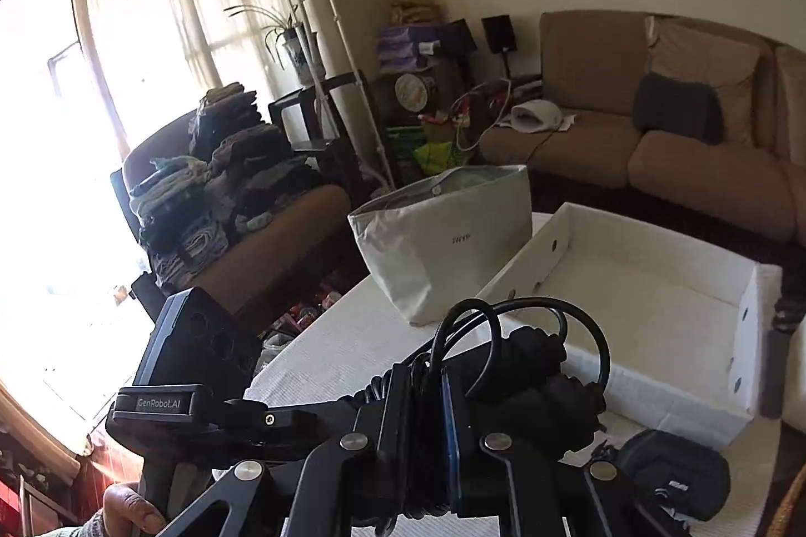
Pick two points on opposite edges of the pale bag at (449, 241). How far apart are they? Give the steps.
Real span ≈ 30.1 cm
Edge pixels: (371, 275), (531, 207)
Apparent span = √((531 − 371)² + (275 − 207)²) = 174 px
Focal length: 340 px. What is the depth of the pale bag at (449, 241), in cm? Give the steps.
Depth = focal length × real span / apparent span = 340 × 30.1 / 174 = 58.8 cm
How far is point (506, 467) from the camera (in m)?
0.07
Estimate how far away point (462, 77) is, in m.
1.82
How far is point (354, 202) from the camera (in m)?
1.23
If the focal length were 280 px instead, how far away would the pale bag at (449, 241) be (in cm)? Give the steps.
Depth = focal length × real span / apparent span = 280 × 30.1 / 174 = 48.4 cm
